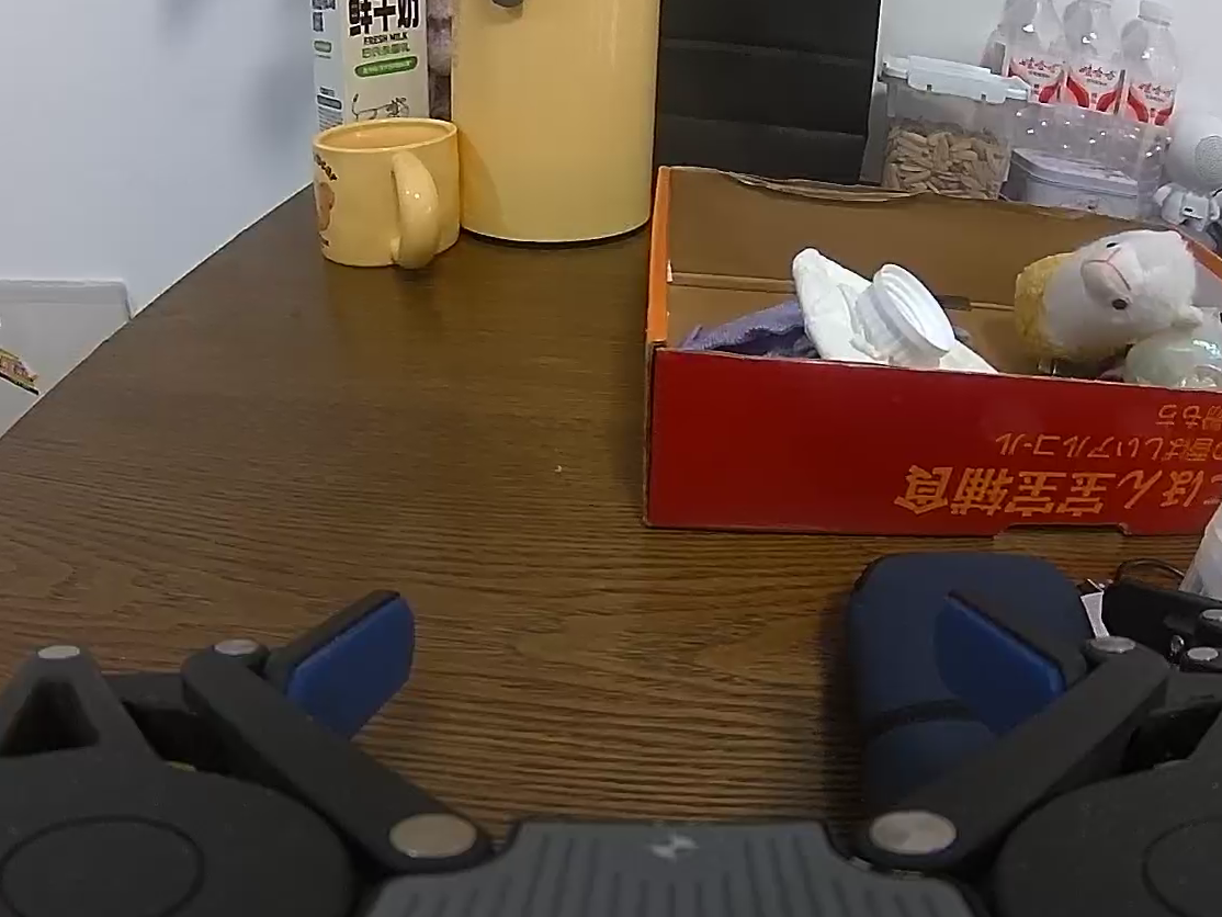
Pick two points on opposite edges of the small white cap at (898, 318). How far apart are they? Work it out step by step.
Actual size ≈ 3.8 cm
Edges: (864, 291), (944, 354)
Size in pixels = √((944 − 864)² + (354 − 291)²) = 102 px
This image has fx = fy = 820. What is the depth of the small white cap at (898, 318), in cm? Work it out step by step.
Depth = focal length × actual size ÷ size in pixels = 820 × 3.8 ÷ 102 = 30.5 cm
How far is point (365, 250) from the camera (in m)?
0.471
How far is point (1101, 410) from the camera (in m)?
0.253
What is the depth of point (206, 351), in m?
0.378
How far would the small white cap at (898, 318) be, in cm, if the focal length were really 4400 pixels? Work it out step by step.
Depth = focal length × actual size ÷ size in pixels = 4400 × 3.8 ÷ 102 = 163.9 cm
